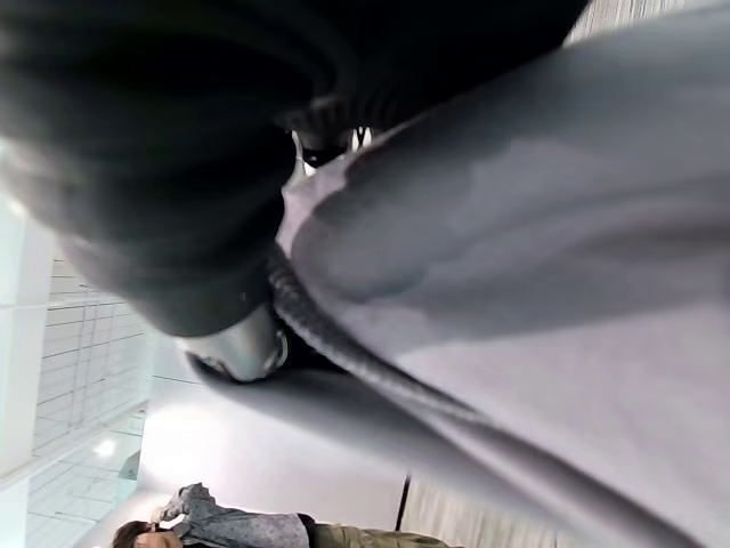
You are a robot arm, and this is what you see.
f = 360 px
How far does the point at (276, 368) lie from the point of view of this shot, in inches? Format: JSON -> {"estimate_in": 4.1}
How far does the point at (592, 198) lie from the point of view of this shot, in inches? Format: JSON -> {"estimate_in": 2.8}
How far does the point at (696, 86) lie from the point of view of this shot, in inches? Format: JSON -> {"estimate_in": 2.6}
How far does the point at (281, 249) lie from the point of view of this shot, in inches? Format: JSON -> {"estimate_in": 3.7}
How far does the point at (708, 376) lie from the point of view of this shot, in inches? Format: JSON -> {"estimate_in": 2.5}
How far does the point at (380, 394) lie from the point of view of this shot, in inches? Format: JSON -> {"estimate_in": 3.7}
